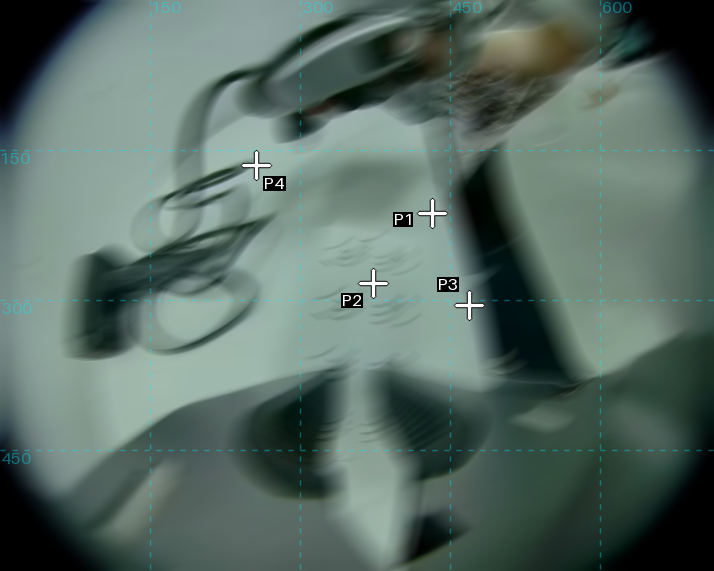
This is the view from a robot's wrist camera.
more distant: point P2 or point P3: point P3
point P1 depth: 19 centimetres
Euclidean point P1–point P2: 13 centimetres
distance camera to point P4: 19 centimetres
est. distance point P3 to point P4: 33 centimetres
